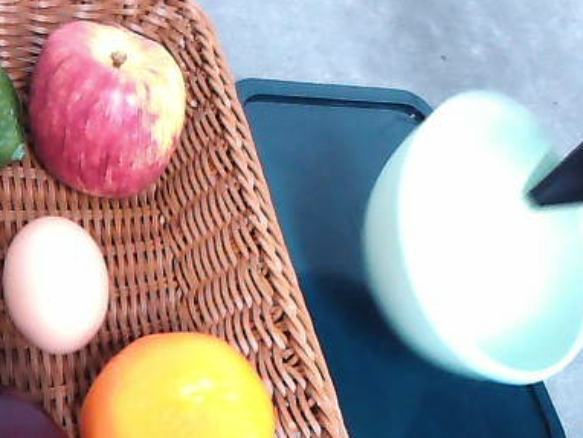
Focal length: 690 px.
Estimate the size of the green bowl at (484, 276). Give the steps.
Physical span ≈ 13.4 cm
Opposite edges: (412, 135), (552, 375)
Span in the image = √((552 - 412)² + (375 - 135)²) = 278 px
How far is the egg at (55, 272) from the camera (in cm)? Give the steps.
Physical span ≈ 5.9 cm
Opposite edges: (55, 217), (55, 353)
Span in the image = 353 - 217 = 136 px
Distance = focal length · physical span / span in the image = 690 · 5.9 / 136 = 29.9 cm
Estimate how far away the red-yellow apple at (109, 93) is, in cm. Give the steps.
Physical span ≈ 7.5 cm
Opposite edges: (78, 187), (130, 32)
Span in the image = √((130 - 78)² + (187 - 32)²) = 163 px
Distance = focal length · physical span / span in the image = 690 · 7.5 / 163 = 31.7 cm
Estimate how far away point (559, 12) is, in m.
0.63
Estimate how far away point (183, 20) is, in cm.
36.0
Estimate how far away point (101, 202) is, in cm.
35.4
